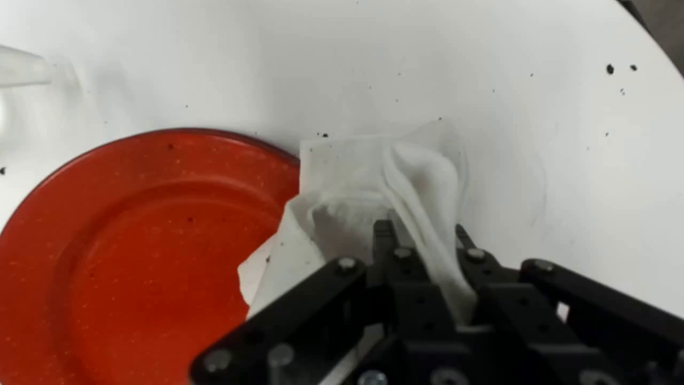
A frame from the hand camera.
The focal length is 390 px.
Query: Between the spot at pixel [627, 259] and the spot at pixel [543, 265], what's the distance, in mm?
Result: 258 mm.
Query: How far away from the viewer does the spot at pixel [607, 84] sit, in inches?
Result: 11.3 in.
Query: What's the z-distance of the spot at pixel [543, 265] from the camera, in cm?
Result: 12.3 cm.
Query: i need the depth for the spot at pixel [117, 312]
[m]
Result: 0.276 m.
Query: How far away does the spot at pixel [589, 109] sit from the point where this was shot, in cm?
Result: 29.0 cm.
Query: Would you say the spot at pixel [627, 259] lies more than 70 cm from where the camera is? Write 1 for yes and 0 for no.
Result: 0
